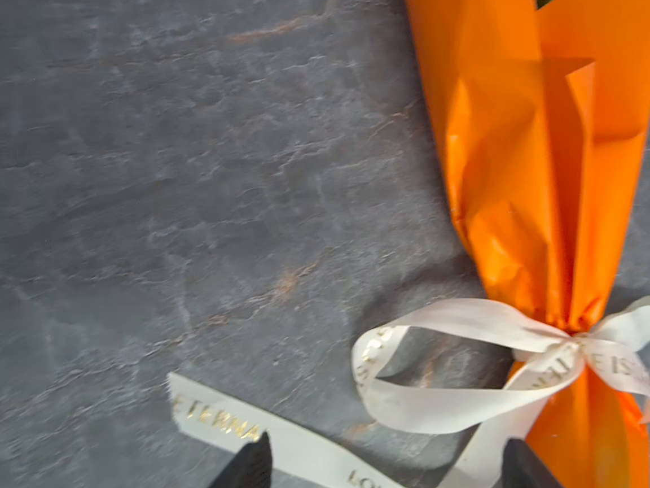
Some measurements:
Question: Can you tell how far pixel <250, 205> is from the camera, in centimeters? Leave out the unit.
Answer: 26.5

Question: How do pixel <247, 80> and pixel <7, 298> compare, which is closer to the camera?
Answer: pixel <7, 298>

Question: How far away does pixel <451, 401> sit from the point where this was shot, in centimeters? Leave out the unit.
Answer: 21.9

Question: Which is the more faraway one, pixel <413, 162> or pixel <485, 308>?
Answer: pixel <413, 162>

Question: please estimate depth for pixel <397, 34>
I need it in centimeters. Leave out the unit.
Answer: 30.6

